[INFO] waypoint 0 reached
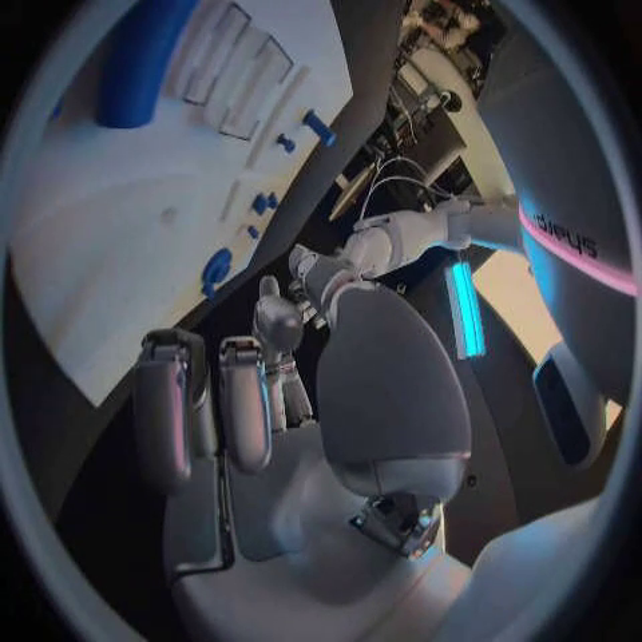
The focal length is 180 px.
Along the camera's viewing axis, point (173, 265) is 0.16 meters out.
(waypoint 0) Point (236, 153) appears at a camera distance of 0.14 meters.
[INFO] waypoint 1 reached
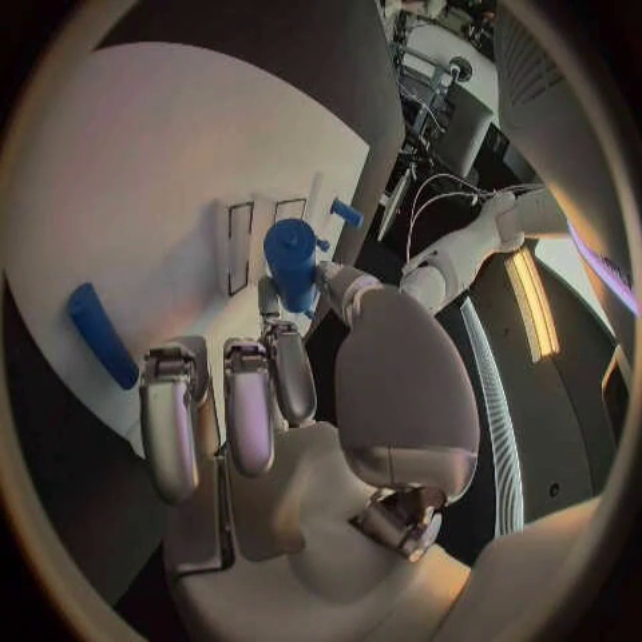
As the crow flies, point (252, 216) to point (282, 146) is 0.05 meters.
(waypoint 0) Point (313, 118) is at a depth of 0.17 meters.
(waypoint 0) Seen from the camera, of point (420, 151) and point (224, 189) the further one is point (420, 151).
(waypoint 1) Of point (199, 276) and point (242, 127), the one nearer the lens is point (242, 127).
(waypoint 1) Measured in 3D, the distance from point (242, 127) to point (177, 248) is 0.07 meters.
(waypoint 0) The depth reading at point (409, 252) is 0.38 meters.
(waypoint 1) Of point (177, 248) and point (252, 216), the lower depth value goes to point (177, 248).
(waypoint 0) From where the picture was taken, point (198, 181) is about 0.12 meters away.
